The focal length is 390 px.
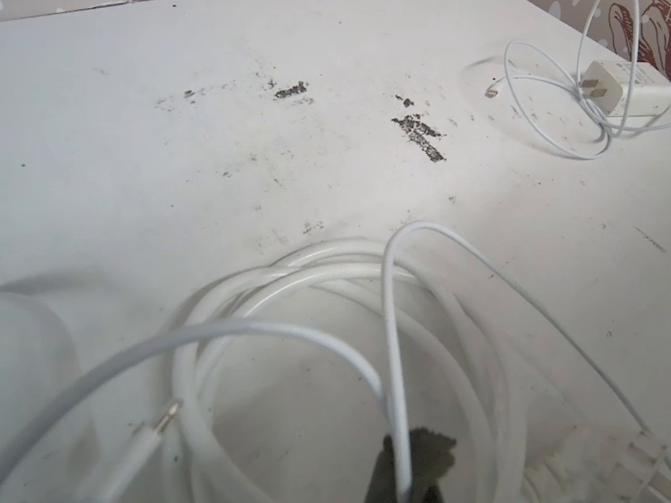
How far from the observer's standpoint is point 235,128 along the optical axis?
0.815ft

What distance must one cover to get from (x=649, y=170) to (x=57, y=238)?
36.2 cm

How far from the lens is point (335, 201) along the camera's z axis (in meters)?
0.219

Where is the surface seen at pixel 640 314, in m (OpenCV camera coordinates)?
(0.162, 0.031, 0.187)

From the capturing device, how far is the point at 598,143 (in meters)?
0.273

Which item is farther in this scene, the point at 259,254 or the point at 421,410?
the point at 259,254

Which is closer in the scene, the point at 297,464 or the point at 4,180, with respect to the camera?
the point at 297,464

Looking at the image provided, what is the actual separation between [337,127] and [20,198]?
6.33 inches

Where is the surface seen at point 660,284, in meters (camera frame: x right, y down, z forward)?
(0.185, 0.018, 0.199)

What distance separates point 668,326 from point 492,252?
99mm

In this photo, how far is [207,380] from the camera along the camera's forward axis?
15.9 cm

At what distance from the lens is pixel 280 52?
0.302 m

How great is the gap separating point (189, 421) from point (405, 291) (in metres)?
0.100

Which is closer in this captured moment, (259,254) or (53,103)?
(259,254)

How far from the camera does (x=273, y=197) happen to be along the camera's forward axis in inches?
8.60

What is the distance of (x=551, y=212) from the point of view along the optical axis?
22.6 centimetres

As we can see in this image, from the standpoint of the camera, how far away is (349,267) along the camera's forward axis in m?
0.188
